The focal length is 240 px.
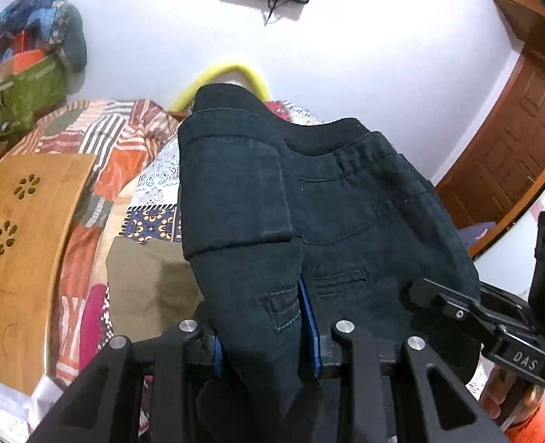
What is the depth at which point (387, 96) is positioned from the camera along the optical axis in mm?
1334

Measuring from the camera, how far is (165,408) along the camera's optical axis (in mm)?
42

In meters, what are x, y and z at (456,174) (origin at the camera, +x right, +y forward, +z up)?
(1.767, 1.772, 0.450)

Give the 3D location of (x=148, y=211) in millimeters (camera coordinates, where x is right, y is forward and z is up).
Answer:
(-214, 375, 17)

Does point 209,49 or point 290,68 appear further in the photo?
point 290,68

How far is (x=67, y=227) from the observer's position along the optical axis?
306 millimetres

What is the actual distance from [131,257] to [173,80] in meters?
1.184

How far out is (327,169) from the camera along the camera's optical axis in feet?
0.528

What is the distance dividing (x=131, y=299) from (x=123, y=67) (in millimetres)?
1292

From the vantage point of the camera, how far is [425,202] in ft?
0.479

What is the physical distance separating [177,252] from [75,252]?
0.232 m

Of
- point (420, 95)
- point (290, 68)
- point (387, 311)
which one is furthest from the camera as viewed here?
point (420, 95)

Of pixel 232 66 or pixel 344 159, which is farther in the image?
pixel 232 66

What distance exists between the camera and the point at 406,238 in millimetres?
146

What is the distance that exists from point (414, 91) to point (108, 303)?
6.292 feet

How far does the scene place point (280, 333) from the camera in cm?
7.9

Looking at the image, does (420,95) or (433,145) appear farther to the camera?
(433,145)

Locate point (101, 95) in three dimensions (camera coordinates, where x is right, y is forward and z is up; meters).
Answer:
(-0.972, 0.971, 0.723)

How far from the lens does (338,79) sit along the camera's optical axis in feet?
4.012

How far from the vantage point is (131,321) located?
0.212 meters

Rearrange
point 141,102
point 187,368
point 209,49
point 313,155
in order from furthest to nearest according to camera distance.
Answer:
1. point 209,49
2. point 141,102
3. point 313,155
4. point 187,368

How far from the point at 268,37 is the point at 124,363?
1.353 metres

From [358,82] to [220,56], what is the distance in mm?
837
